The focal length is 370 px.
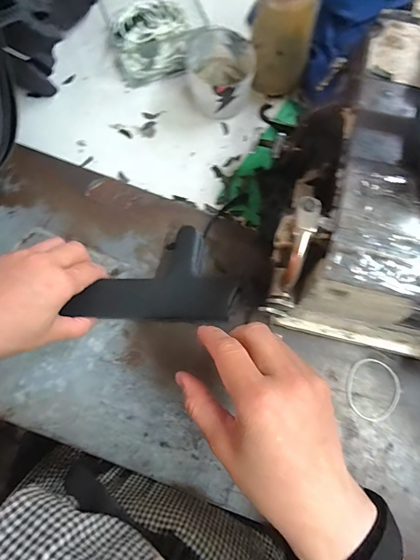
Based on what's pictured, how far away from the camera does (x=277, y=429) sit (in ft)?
0.622

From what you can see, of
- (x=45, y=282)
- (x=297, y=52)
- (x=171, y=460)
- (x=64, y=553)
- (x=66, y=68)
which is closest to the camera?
(x=64, y=553)

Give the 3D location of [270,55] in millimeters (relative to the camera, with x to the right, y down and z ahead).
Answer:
(61, -225, 368)

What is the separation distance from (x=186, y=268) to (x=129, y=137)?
0.169 metres

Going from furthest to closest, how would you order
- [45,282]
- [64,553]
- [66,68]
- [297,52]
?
1. [66,68]
2. [297,52]
3. [45,282]
4. [64,553]

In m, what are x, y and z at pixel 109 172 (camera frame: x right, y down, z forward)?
(-0.106, -0.114, 0.388)

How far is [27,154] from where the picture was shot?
1.261 feet

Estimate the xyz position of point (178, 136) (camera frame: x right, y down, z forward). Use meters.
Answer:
(-0.035, -0.157, 0.401)

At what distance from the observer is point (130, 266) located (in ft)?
1.199

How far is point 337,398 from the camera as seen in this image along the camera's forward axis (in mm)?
341

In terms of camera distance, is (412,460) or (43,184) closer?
(412,460)

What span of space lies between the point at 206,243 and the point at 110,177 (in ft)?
0.411

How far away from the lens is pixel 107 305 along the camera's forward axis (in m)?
0.338

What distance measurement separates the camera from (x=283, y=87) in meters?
0.399

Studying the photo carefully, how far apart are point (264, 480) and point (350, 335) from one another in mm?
187

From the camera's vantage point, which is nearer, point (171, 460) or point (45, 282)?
point (45, 282)

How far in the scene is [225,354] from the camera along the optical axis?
21.9 centimetres

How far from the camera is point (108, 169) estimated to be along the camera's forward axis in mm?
389

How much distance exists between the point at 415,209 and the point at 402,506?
0.861 feet

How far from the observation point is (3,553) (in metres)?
0.171

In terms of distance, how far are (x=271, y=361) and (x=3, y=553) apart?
16.0cm

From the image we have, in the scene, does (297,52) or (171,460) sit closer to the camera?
(171,460)

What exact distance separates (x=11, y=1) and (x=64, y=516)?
399mm
